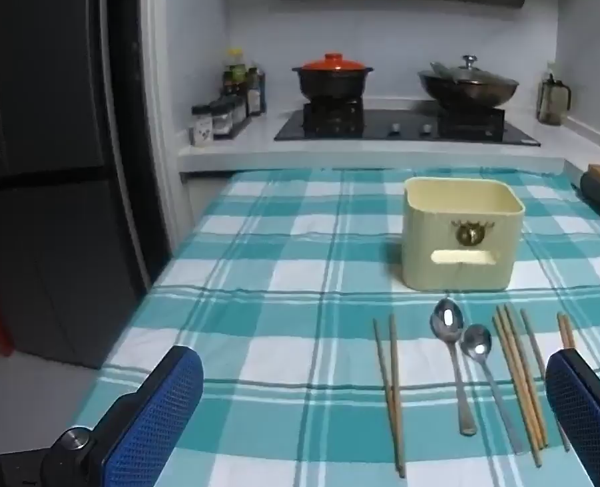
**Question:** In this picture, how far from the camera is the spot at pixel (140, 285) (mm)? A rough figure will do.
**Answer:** Depth: 1173 mm.

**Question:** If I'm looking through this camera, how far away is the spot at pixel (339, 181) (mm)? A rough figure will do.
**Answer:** About 940 mm.

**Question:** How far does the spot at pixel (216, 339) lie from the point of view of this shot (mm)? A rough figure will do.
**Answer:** 497 mm from the camera.

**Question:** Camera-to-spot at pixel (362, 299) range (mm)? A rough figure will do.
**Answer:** It's about 550 mm away.

